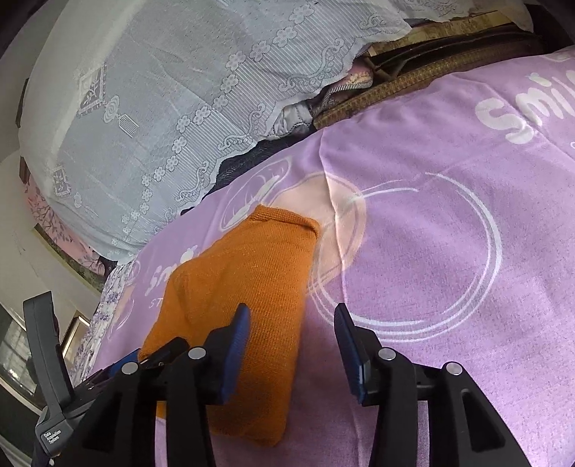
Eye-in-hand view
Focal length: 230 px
Is pixel [259, 410] farther from the camera than pixel [414, 165], or is it the other way around?

pixel [414, 165]

What distance separates pixel [303, 87] from the camera in inches?

16.4in

Depth reading at pixel [399, 178] in inches?

7.5in

Distance of pixel [460, 262] from the lens in inches?

4.3in

Estimate, in the real 3D scene, the distance from pixel [303, 87] to pixel [399, 178]. Answer in inches.

13.6in

Report the depth value at pixel [301, 228]. Answer in inches.

8.0in

